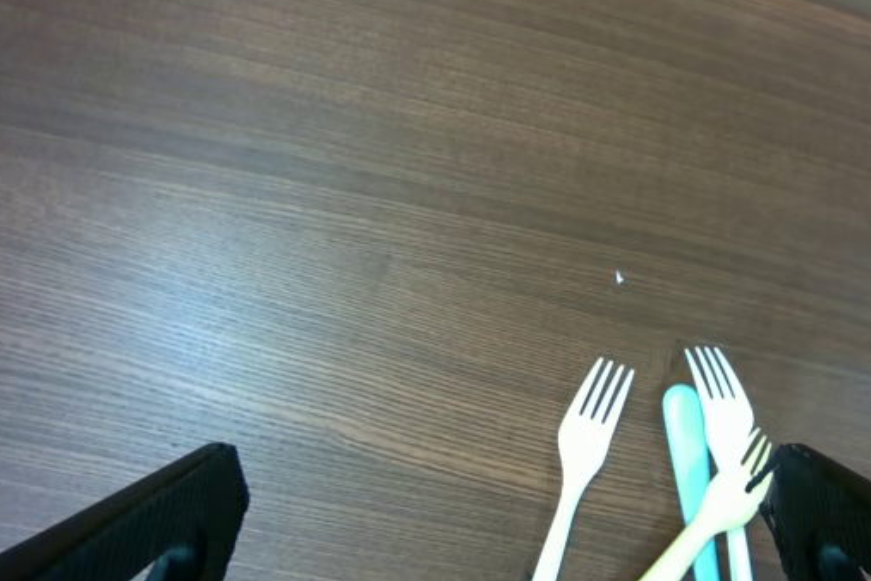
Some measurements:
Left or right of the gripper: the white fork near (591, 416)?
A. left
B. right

B. right

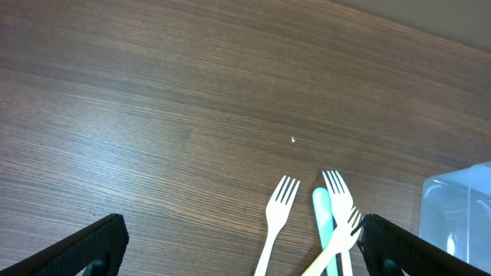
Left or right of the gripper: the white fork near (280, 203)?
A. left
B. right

B. right

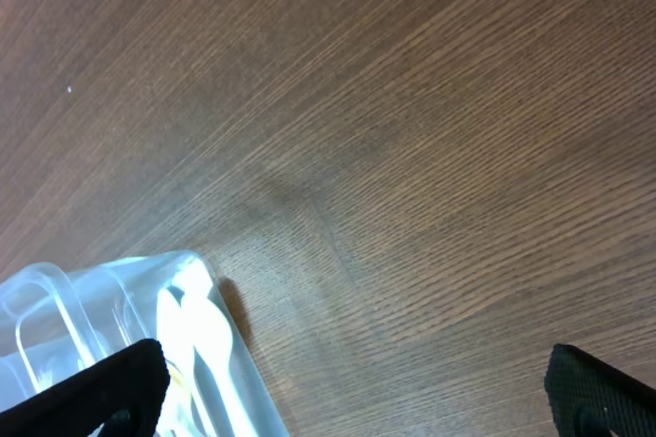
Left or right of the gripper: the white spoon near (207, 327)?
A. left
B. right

A. left

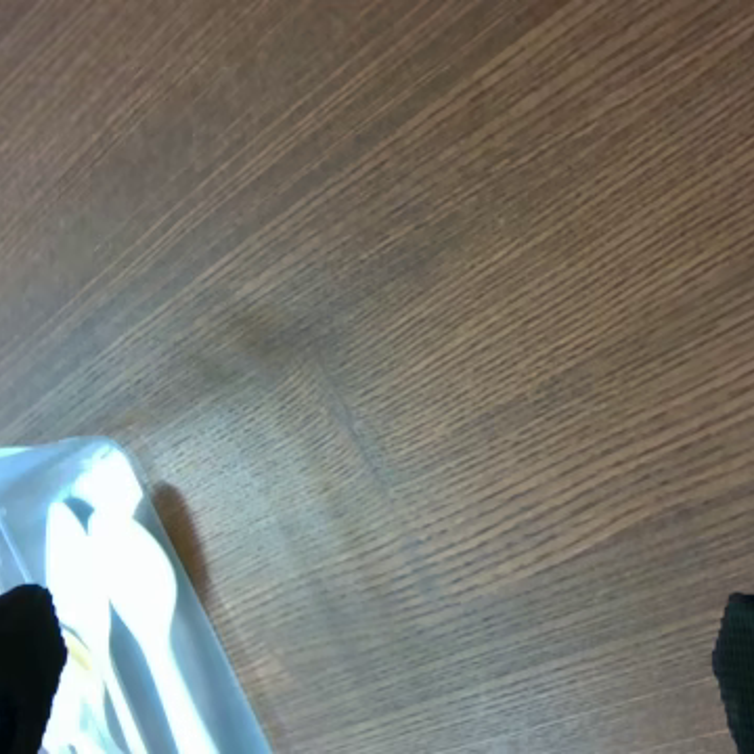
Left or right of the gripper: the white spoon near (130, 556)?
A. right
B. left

B. left

